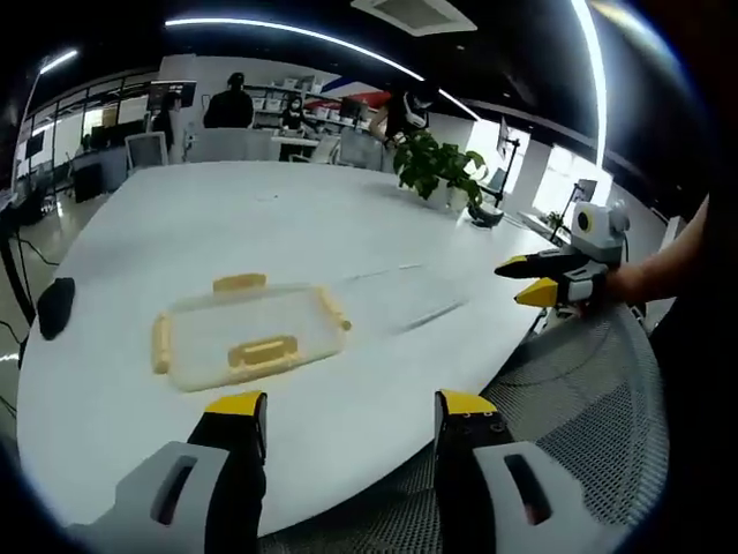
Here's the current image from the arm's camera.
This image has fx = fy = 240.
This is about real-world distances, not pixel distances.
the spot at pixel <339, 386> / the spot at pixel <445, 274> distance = 0.312 m.
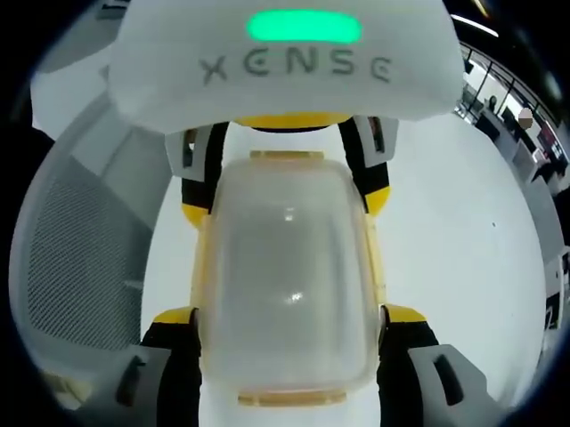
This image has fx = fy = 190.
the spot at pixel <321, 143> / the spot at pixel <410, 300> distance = 0.240 m.
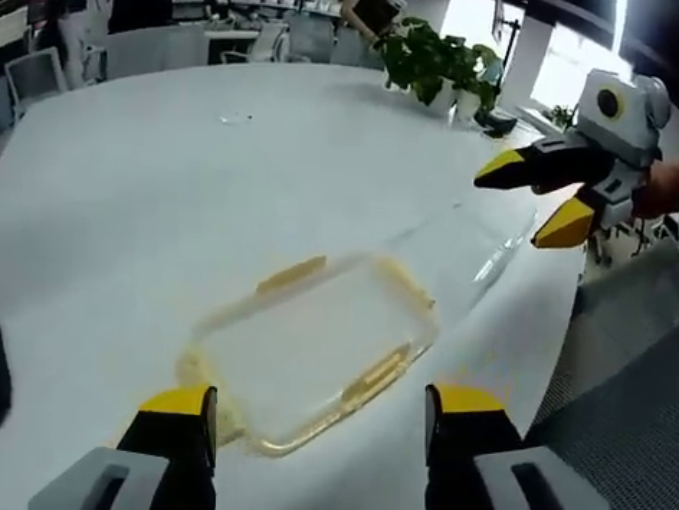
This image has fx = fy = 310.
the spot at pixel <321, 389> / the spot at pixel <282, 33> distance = 3.168 m.
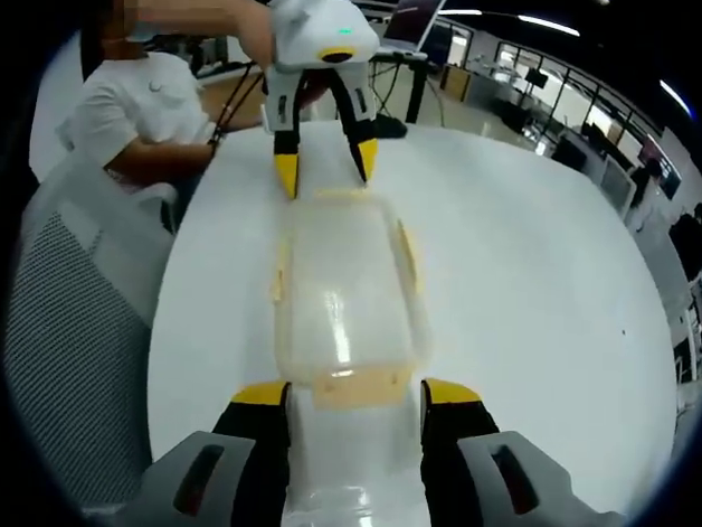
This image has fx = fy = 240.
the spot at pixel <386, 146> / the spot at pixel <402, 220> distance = 0.171 m.
